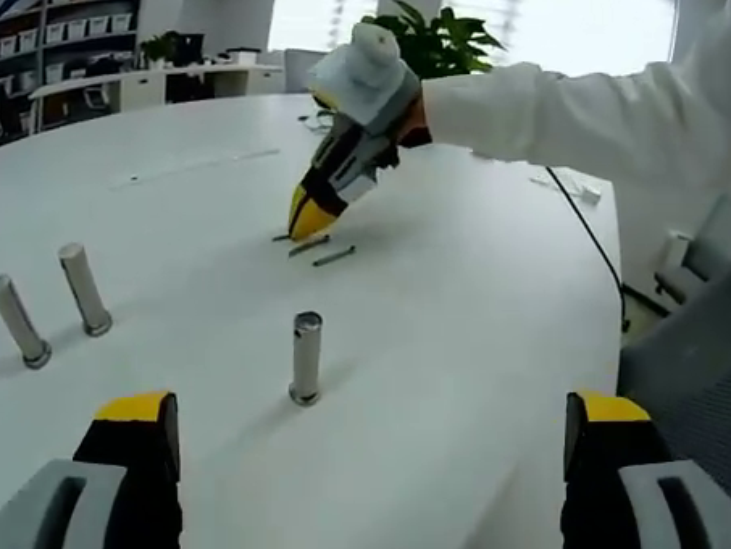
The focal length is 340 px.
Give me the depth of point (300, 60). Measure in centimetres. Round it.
142 cm
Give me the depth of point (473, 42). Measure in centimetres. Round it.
69 cm
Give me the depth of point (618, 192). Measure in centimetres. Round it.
172 cm
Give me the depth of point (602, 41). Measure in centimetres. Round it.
142 cm
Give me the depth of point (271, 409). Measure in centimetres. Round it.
18 cm
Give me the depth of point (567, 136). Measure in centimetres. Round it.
24 cm
